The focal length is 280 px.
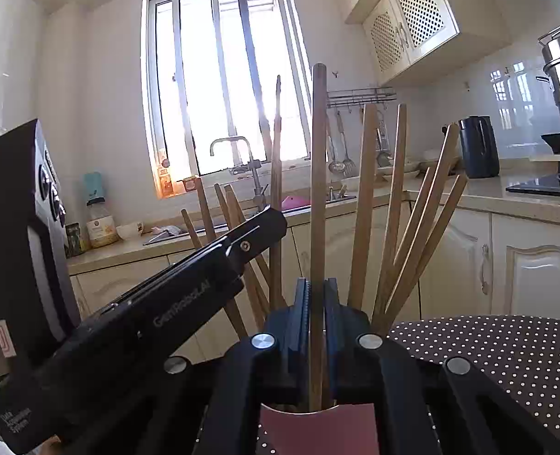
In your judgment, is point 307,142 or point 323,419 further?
point 307,142

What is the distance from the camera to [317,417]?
0.370 ft

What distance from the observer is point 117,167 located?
1341mm

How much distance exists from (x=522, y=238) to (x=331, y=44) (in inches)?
56.08

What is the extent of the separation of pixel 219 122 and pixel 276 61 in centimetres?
48.7

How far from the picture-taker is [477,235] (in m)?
0.594

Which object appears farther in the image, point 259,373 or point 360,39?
point 360,39

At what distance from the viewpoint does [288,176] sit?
1.453m

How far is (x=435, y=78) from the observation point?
4.015 feet

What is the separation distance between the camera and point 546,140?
1.345 ft

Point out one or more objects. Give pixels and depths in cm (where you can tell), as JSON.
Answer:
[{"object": "round dotted tabletop", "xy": [545, 373]}, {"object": "pink cup", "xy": [322, 452], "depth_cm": 11.7}]

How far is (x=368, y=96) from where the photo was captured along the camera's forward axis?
55.10 inches

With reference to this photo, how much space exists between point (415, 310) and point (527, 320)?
0.832m

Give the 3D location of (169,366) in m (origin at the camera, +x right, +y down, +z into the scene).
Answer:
(-0.032, 0.039, 0.069)

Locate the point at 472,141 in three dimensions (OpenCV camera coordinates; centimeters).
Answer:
(67.3, -30.5, 80.0)

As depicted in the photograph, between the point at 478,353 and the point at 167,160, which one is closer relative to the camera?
the point at 478,353

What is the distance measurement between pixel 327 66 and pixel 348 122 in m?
0.348

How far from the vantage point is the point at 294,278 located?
0.934 meters
